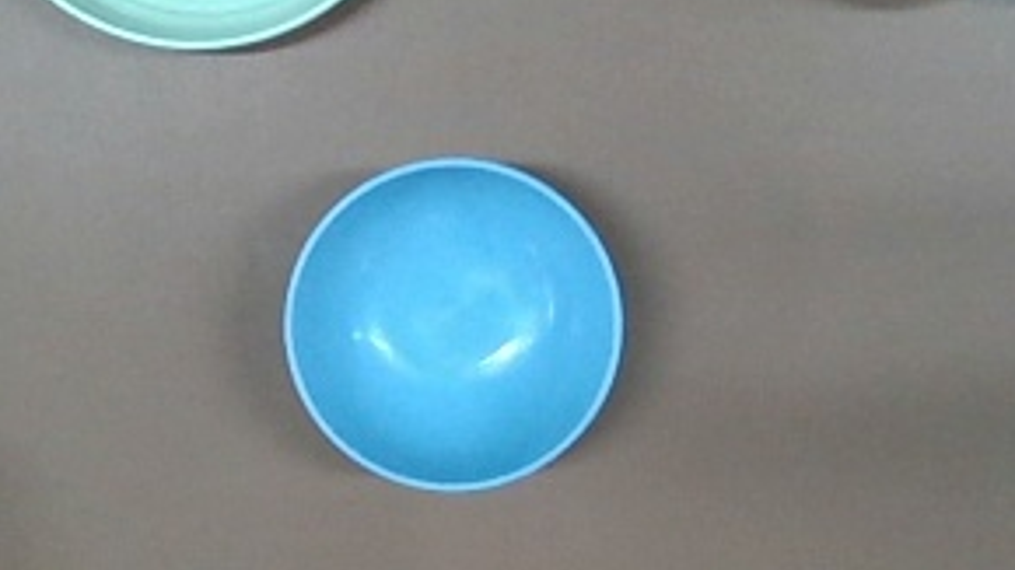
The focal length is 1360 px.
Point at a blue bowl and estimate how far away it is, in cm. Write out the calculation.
Location: (453, 326)
Edges: (285, 325), (624, 325)
Span in the image = 624 − 285 = 339 px
Actual span ≈ 13.7 cm
Distance from the camera = focal length × actual span / span in the image = 1360 × 13.7 / 339 = 55.0 cm
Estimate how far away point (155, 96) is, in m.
0.586
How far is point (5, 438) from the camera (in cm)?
61.2
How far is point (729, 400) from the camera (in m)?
0.599
